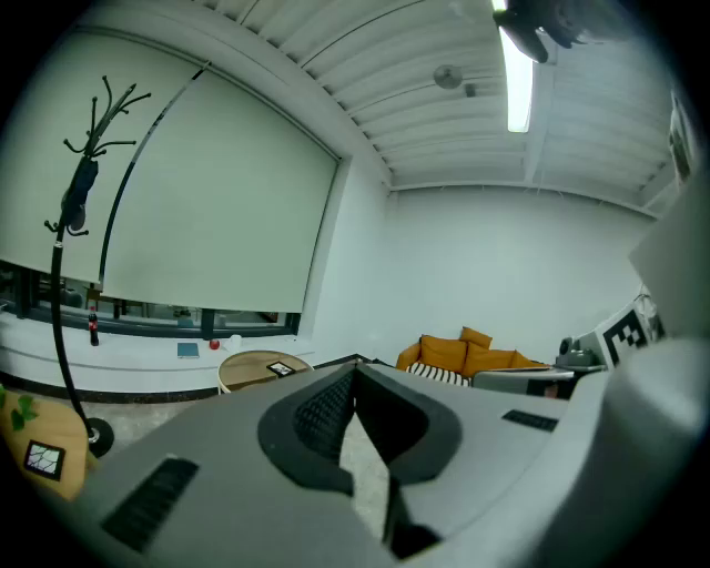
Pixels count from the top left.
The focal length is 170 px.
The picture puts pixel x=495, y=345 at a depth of 1.54 m.
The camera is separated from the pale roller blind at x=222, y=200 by 0.97 m.
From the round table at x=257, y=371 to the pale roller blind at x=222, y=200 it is 1.24 m.
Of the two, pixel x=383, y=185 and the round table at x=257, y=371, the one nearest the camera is the round table at x=257, y=371.
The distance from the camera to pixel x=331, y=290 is 1.77 m.
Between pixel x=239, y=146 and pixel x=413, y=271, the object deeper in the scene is pixel x=413, y=271.
